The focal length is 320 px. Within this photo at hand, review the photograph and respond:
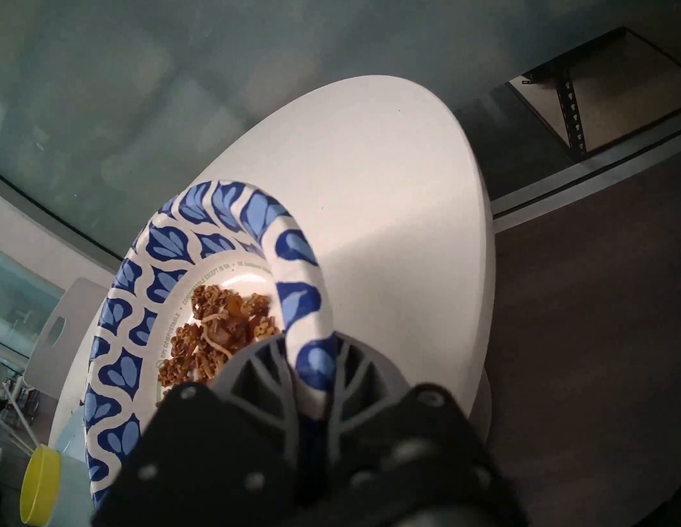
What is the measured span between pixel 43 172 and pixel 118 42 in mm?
629

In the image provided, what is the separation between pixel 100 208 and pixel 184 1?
82.8 cm

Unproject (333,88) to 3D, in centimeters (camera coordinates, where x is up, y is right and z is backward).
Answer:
(29.9, -0.8, -51.0)

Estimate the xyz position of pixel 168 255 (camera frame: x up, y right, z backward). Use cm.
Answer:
(0.5, -11.1, -19.1)

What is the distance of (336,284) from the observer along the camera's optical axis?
250 millimetres

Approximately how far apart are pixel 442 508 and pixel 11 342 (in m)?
4.394

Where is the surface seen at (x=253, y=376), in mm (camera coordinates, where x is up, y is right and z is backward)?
(-34, -26, -92)

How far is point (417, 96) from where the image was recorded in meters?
0.333

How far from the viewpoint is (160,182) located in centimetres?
96.5

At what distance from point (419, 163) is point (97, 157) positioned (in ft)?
3.538

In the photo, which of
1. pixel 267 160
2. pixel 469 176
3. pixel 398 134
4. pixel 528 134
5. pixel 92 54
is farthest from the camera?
pixel 528 134

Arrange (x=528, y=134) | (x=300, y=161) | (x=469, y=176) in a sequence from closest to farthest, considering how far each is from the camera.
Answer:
(x=469, y=176), (x=300, y=161), (x=528, y=134)

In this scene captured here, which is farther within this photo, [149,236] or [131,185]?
[131,185]

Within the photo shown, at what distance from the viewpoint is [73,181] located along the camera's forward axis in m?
0.933

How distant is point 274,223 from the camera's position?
120 millimetres

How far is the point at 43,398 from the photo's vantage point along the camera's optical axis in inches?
136.01

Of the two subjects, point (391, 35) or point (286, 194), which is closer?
point (286, 194)

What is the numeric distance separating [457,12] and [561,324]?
0.767 meters

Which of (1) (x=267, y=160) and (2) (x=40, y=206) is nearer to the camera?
(1) (x=267, y=160)

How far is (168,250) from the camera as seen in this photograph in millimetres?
189

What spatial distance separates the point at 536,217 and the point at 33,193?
5.894 ft

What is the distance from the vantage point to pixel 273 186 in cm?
43.5

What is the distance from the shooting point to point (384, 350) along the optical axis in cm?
19.4
